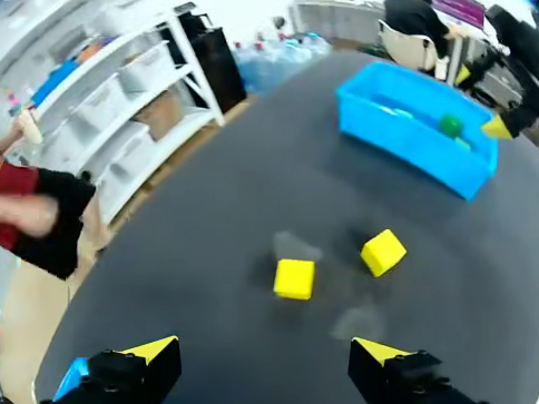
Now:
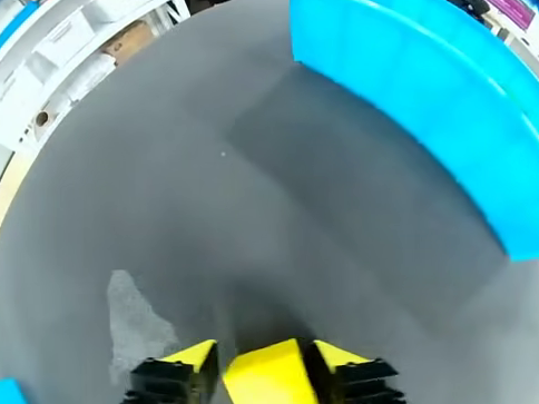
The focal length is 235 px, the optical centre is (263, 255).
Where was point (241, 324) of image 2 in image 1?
[352, 241]
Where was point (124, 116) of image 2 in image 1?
[251, 160]
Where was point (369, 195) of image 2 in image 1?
[388, 186]
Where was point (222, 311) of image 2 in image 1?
[343, 237]
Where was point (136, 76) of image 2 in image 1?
[244, 137]
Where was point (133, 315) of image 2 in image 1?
[294, 250]
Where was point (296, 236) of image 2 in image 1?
[365, 204]
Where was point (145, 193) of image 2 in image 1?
[287, 195]
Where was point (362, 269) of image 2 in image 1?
[394, 213]
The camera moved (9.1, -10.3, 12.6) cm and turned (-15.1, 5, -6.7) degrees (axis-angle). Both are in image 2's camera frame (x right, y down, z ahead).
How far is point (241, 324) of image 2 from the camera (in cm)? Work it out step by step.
Match in image 1: (352, 241)
Lens distortion: small
Corrected for the turn = (352, 241) rotated by (15.1, -5, 6.7) degrees = (337, 188)
Parallax in y = 188 - 324 = -136 px
Pixels from centre = 188 - 255 = -67 px
Depth = (focal length × move down - pixels from centre × move ahead) / parallax = (235 × (-10.3) - (-67) × 12.6) / (-136) = (-2420.5 - (-844.2)) / (-136) = -1576.3 / (-136) = 11.6 cm
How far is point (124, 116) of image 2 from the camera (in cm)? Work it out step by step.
Match in image 1: (251, 160)
Lens distortion: too large to triangulate
Estimated depth ≈ 14.2 cm
